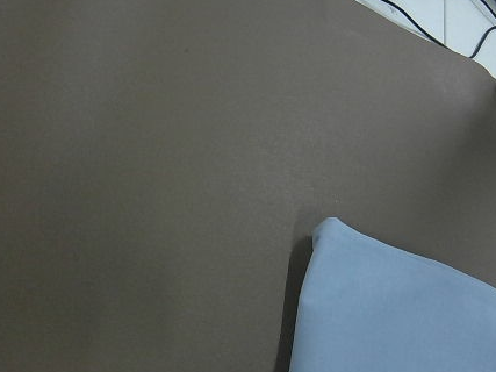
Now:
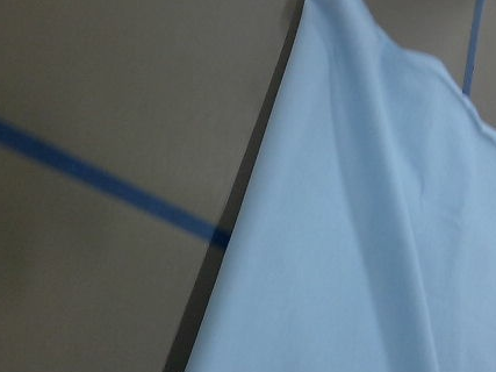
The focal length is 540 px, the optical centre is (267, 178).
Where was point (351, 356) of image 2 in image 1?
out of view
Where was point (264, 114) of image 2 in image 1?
out of view
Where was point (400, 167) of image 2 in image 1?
out of view
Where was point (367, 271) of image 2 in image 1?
out of view
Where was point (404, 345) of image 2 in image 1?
out of view
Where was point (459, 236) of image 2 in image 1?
out of view
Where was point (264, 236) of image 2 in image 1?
out of view
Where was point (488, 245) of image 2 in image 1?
out of view
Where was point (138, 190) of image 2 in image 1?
out of view
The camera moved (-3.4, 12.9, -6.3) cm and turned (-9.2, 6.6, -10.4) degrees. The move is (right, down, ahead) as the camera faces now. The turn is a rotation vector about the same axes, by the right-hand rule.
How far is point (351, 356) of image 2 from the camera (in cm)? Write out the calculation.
Match in image 1: out of view, so can't triangulate
Estimated depth ≈ 31.3 cm
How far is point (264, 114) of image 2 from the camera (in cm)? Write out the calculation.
Match in image 1: out of view, so can't triangulate
Estimated depth ≈ 31.1 cm
